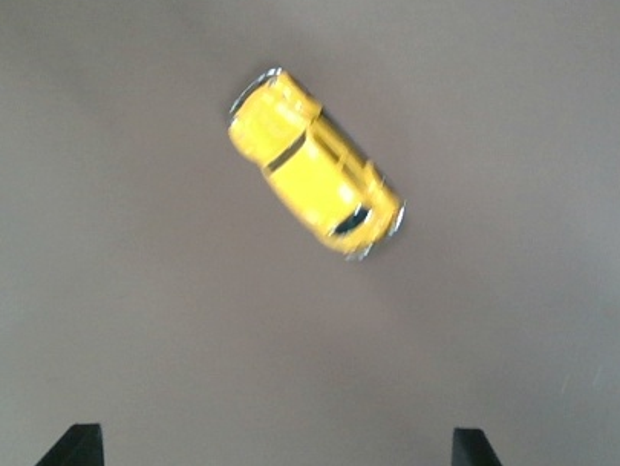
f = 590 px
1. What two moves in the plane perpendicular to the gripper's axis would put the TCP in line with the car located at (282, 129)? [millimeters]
left: 8 millimeters / up: 91 millimeters
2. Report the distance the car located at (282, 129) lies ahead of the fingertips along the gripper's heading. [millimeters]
149 millimeters
